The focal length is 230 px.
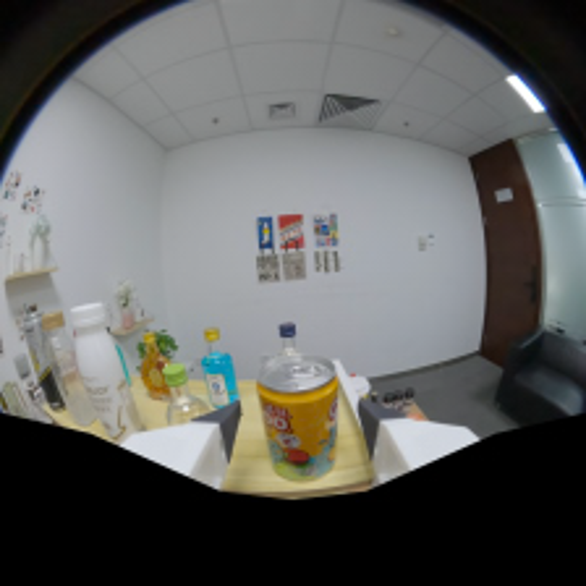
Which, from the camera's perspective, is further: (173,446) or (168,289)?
(168,289)

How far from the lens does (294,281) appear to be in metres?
1.944

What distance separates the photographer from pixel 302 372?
0.135 meters

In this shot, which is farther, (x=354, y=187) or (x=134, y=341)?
(x=354, y=187)

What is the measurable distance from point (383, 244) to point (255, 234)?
1142mm

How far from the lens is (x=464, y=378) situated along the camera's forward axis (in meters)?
1.775

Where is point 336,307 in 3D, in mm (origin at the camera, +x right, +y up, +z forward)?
(378, -113, 1985)

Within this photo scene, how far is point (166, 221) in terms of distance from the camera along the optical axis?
1.827 m

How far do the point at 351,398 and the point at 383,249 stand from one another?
1.933 m

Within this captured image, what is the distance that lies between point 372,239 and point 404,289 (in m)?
0.561

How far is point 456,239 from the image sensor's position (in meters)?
1.947

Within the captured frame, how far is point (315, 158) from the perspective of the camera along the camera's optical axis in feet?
5.938

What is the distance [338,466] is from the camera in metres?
0.146

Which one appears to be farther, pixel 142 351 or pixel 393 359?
pixel 393 359

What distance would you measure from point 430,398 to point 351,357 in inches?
34.63

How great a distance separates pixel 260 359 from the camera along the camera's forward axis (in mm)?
2023

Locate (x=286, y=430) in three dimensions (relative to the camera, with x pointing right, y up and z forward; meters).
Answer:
(-0.004, -0.085, 0.124)

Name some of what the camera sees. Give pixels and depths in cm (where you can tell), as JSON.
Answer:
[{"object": "dark sofa", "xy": [548, 372]}, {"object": "blue bottle", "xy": [215, 372], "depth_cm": 23.6}, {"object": "small clear glass bottle", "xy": [179, 391]}, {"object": "blue cap", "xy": [289, 328], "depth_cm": 24.3}, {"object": "wooden shelf", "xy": [153, 414], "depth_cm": 21.9}, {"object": "yellow can", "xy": [299, 422], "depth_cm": 12.2}]
